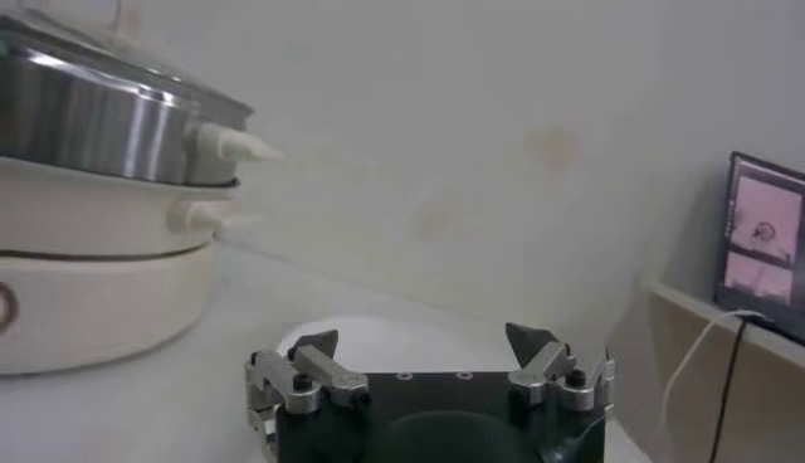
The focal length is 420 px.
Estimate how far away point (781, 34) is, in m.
0.690
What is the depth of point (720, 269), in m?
0.646
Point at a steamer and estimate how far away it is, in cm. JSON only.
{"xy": [94, 283], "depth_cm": 28.2}
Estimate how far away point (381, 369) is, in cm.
44.2
